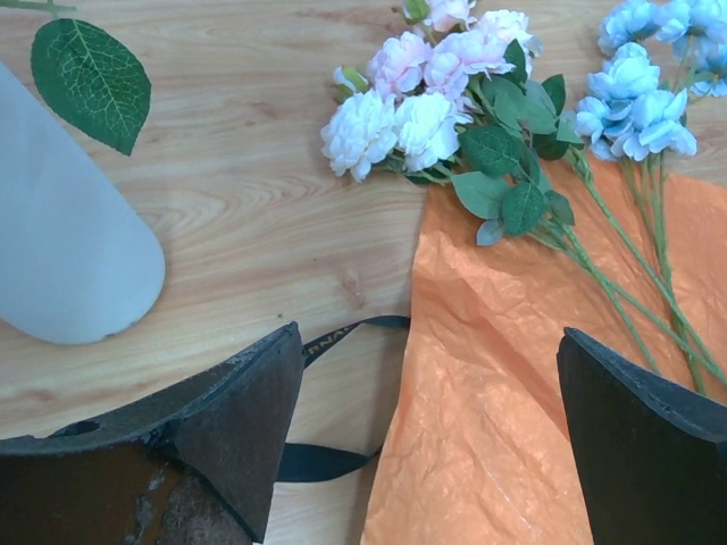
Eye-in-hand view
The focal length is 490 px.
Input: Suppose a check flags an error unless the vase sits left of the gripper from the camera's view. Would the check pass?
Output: yes
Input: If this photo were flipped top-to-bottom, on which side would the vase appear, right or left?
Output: left
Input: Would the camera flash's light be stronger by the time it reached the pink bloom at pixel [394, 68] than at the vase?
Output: no
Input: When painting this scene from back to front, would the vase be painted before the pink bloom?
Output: no
